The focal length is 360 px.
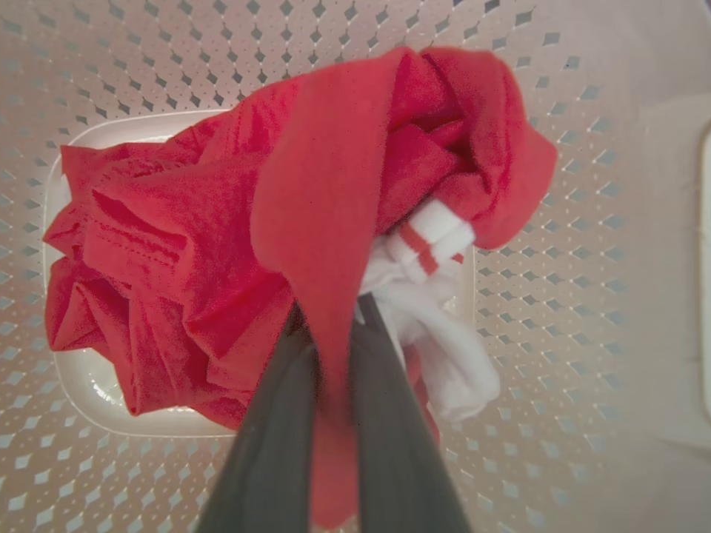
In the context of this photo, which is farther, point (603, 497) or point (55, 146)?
point (55, 146)

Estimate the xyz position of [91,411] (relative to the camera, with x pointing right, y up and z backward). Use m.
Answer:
(-0.147, -0.081, -0.196)

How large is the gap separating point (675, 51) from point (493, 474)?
0.601 ft

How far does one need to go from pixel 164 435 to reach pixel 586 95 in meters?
0.27

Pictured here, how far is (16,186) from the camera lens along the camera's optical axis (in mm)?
165

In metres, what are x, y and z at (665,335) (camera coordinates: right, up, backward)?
(0.115, -0.026, -0.136)

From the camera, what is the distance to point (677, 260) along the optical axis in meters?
0.13

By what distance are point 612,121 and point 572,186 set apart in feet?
0.11

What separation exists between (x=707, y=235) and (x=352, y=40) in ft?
0.51

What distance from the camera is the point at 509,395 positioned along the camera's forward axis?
20.1cm

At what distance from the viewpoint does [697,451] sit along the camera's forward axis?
0.12 meters

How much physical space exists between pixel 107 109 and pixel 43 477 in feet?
0.60

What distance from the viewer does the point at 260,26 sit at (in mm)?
148

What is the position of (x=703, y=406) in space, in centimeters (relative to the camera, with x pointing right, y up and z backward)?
(11.7, -4.7, -12.3)

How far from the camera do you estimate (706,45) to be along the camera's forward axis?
10.9cm

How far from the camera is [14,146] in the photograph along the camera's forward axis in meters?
0.16

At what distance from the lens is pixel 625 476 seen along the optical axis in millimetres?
139

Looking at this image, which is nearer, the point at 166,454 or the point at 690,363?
the point at 690,363

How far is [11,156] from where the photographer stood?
0.16 meters

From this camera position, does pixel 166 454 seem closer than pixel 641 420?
No

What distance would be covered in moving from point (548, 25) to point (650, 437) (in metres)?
0.16
